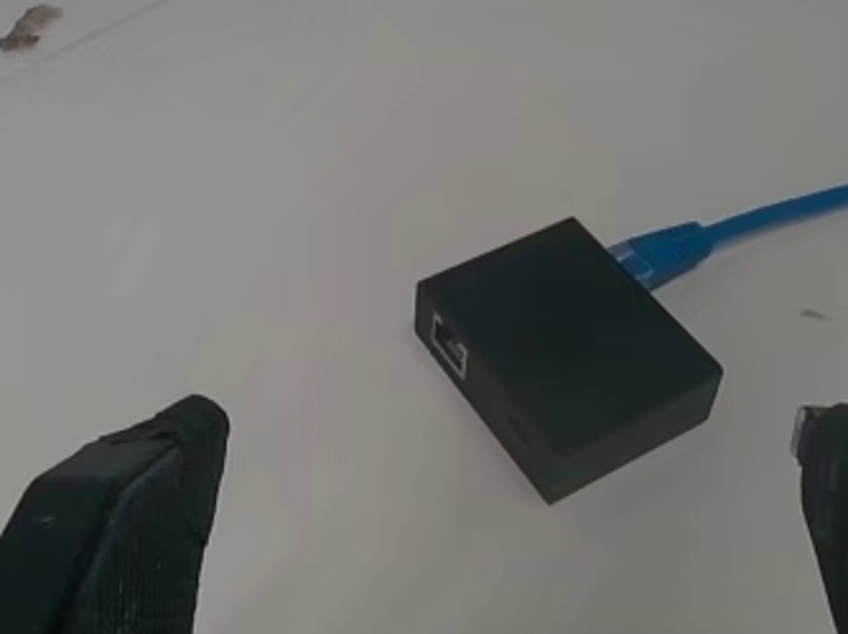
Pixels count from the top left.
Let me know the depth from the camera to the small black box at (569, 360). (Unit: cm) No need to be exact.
Approx. 21cm.
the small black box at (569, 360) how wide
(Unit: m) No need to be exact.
Approx. 0.05m.
